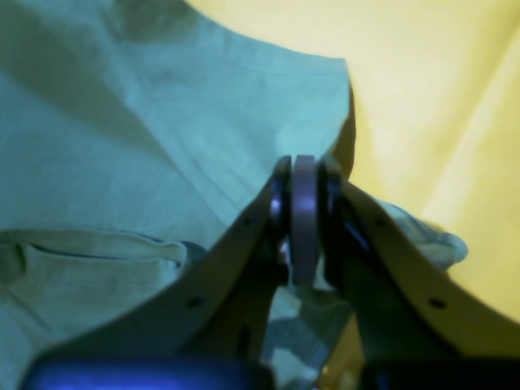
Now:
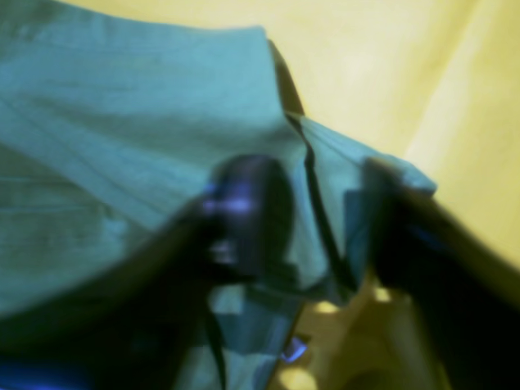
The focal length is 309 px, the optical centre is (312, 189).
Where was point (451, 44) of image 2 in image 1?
[459, 123]
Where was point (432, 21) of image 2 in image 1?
[443, 103]
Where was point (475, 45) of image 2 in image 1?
[481, 124]
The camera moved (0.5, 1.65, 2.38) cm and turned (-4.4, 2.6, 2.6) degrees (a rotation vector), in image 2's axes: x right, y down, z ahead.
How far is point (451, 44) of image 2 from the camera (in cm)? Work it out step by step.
Match in image 1: (459, 123)
Lens distortion: small
With the camera's turn undone = (459, 123) rotated by (4.4, -2.6, -2.6) degrees = (441, 93)
Disparity in y = 93 - 44 = 49 px
Pixels from centre = 93 - 189 = -96 px
Depth = (focal length · move down - pixels from centre · move ahead) / disparity = (309 · 1.65 - (-96) · 2.38) / 49 = (509.85 - (-228.48)) / 49 = 738.33 / 49 = 15.1 cm
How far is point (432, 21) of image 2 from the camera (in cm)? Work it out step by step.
Match in image 1: (443, 103)
Lens distortion: small
With the camera's turn undone = (443, 103) rotated by (4.4, -2.6, -2.6) degrees = (425, 73)
Disparity in y = 73 - 21 = 52 px
Pixels from centre = 73 - 189 = -116 px
Depth = (focal length · move down - pixels from centre · move ahead) / disparity = (309 · 1.65 - (-116) · 2.38) / 52 = (509.85 - (-276.08)) / 52 = 785.93 / 52 = 15.1 cm
